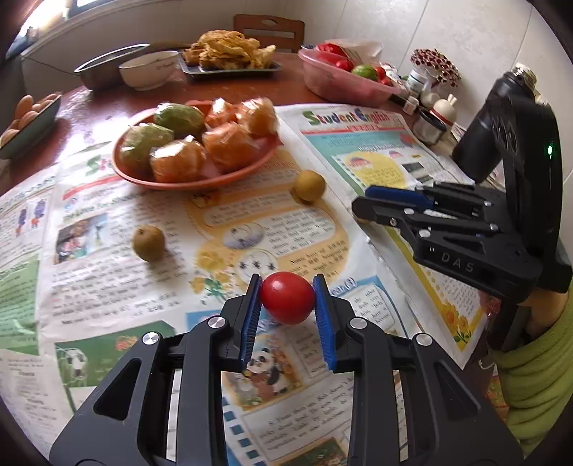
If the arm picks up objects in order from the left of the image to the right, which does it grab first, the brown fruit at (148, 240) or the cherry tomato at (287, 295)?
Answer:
the brown fruit
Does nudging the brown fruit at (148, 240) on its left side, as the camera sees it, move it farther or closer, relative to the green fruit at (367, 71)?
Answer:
closer
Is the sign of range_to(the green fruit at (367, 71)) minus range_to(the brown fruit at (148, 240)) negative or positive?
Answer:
positive
